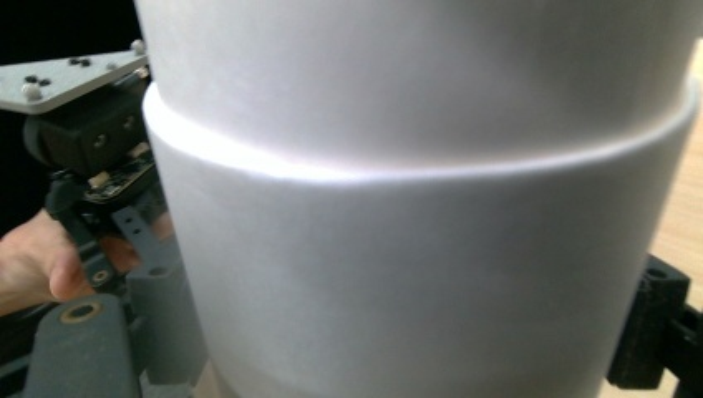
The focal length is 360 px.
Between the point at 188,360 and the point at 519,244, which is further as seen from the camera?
the point at 188,360

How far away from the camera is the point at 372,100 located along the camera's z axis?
0.131 ft

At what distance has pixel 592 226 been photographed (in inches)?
1.90

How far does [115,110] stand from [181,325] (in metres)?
0.157

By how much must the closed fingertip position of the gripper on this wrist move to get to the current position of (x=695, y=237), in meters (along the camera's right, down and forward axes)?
(0.225, 0.020, 0.131)

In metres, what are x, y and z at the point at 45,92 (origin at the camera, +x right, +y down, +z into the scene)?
(-0.141, -0.049, 0.165)

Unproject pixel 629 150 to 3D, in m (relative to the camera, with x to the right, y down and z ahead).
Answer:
(0.035, -0.006, 0.045)

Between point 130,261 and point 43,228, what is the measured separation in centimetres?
5.6

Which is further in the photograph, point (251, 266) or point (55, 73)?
point (55, 73)

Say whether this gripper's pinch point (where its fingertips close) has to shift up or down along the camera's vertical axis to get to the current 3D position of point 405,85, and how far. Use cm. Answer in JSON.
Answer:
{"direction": "up", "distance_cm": 1.9}

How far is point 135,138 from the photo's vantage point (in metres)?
0.194

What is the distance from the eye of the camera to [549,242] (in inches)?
1.85

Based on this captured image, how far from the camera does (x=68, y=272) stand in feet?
0.565

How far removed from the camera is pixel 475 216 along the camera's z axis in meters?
0.044

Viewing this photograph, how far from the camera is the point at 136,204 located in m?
0.187

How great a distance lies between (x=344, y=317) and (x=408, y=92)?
3.1 centimetres

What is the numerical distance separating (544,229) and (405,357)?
0.027 metres

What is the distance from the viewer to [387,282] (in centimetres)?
4.7

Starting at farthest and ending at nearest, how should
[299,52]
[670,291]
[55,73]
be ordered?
[55,73] > [670,291] > [299,52]

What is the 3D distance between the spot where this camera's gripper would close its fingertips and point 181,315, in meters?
0.062

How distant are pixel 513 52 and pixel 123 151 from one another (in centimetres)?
20.5

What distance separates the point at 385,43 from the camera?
0.123ft

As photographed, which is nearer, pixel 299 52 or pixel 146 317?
pixel 299 52

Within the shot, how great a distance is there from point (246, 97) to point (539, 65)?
0.109 ft

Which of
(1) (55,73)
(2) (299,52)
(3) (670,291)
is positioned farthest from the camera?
(1) (55,73)

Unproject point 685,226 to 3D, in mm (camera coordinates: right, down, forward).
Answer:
(235, 19, 251)

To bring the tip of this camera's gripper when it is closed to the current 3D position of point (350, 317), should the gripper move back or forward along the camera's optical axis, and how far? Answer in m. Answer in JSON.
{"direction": "back", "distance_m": 0.062}
